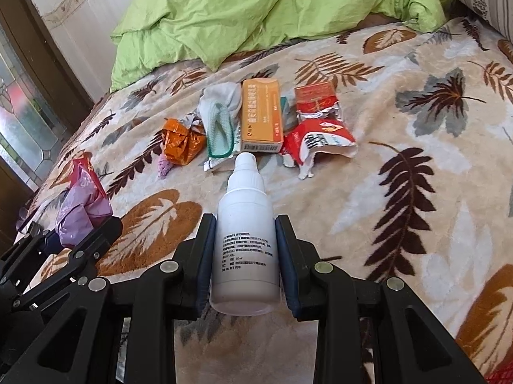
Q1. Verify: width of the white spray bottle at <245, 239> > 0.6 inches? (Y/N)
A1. Y.

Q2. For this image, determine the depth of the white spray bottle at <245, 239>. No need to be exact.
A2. 4 inches.

